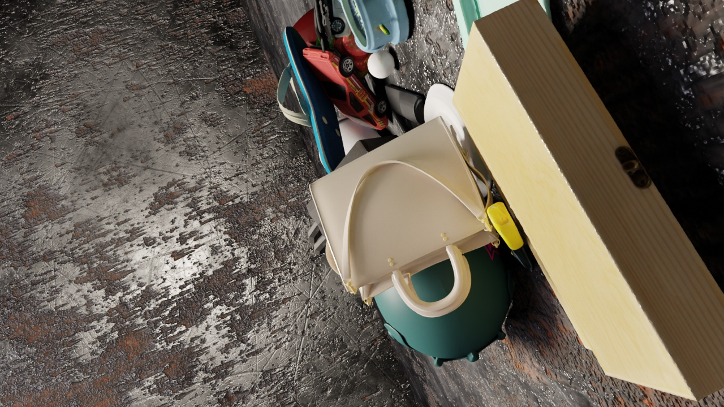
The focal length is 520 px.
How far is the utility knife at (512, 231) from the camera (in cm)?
54.3
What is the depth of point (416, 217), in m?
0.52
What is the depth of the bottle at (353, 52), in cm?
87.5
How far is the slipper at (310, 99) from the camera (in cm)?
87.4
